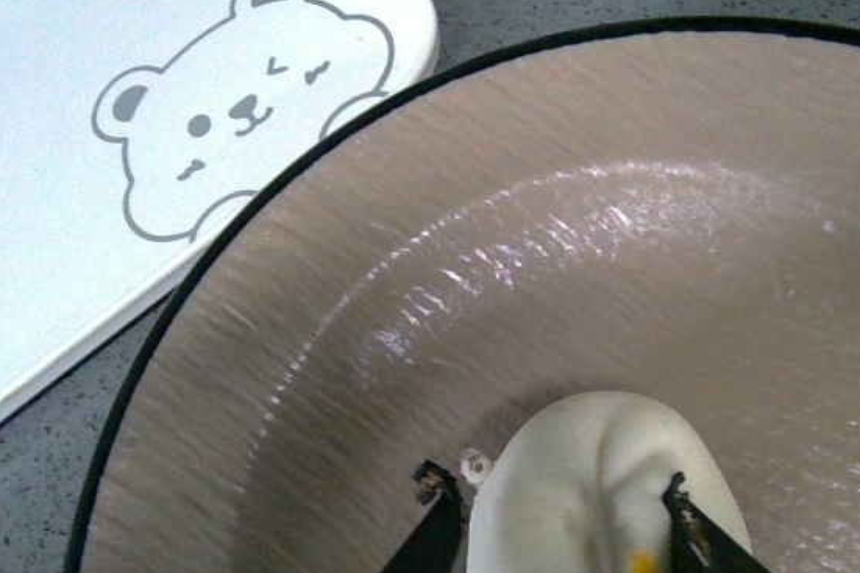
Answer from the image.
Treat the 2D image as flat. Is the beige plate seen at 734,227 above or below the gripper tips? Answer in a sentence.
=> The beige plate seen at 734,227 appears above the gripper tips in the 2D image.
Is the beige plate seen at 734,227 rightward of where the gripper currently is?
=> Yes.
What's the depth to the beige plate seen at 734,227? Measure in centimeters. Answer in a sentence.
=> It's roughly 13.6 cm from the lens.
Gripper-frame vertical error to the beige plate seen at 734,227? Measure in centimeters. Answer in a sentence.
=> Shift 3.0 cm up to line up.
